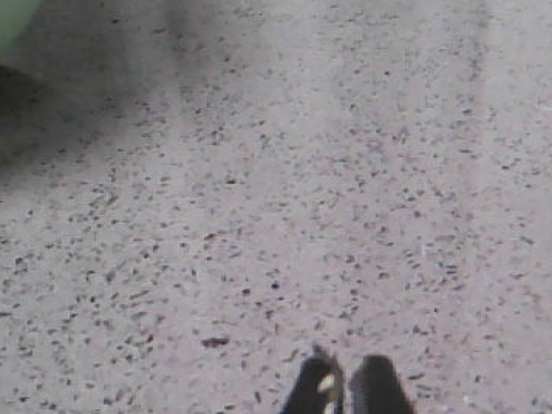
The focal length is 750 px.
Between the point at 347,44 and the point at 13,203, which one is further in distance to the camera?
the point at 347,44

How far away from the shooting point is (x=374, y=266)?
0.195 metres

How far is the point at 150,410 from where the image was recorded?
0.165 metres

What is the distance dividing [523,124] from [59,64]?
0.177 metres

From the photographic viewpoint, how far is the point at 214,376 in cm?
17.1

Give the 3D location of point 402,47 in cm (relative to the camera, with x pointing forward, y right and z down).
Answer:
(29.6, 5.0, -6.3)

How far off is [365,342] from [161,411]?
48 mm

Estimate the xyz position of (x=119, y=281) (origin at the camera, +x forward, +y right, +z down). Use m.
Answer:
(0.198, -0.040, 0.019)

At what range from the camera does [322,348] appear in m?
0.174

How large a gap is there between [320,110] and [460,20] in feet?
0.303

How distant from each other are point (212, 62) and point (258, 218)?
0.102 meters

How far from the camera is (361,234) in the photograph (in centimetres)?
20.6

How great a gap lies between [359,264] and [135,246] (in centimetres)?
6.1

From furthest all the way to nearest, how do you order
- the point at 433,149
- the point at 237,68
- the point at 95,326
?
the point at 237,68
the point at 433,149
the point at 95,326

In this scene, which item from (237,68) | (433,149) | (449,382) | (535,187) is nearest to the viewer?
(449,382)

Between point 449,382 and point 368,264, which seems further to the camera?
point 368,264

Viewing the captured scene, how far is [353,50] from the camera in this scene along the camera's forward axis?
11.66 inches

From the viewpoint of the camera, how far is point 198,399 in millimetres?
166

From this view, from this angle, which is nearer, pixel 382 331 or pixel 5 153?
pixel 382 331

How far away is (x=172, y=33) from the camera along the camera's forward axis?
319mm

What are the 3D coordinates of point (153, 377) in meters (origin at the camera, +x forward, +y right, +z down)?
(0.172, -0.027, 0.038)

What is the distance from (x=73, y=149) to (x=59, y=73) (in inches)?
2.26

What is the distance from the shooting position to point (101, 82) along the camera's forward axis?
287 millimetres
